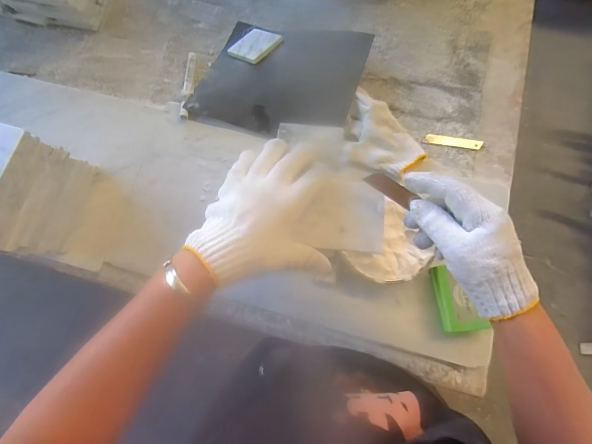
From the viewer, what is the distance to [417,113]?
598 millimetres

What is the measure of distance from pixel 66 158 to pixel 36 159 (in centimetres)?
5.5

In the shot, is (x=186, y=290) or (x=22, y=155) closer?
(x=186, y=290)

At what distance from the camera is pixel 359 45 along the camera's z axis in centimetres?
56.3

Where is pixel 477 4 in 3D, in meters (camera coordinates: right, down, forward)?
(0.358, -0.431, 0.651)

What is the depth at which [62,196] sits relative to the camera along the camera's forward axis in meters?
0.515

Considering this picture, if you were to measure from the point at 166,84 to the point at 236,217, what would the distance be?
0.450m

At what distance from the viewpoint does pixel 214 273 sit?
28.6cm

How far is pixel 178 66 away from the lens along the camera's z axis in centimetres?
62.8

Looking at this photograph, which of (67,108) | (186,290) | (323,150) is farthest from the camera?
(67,108)

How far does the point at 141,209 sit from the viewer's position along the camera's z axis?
560 millimetres

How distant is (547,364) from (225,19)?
72.9 centimetres

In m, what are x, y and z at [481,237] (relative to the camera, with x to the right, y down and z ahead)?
(0.165, 0.013, 0.303)

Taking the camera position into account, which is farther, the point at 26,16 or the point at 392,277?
the point at 26,16

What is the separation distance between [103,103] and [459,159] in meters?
0.657

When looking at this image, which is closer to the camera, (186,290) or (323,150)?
(186,290)

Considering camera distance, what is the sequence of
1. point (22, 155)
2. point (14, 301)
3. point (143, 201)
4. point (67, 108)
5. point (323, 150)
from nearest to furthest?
point (323, 150)
point (22, 155)
point (143, 201)
point (67, 108)
point (14, 301)

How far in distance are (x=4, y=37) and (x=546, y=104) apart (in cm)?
194.3

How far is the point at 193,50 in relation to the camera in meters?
0.638

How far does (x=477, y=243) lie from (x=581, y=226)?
1.616 meters

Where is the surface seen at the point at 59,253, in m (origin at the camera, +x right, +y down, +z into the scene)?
(-0.384, 0.050, 0.543)

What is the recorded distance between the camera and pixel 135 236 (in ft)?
1.814

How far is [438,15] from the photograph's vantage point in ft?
2.107
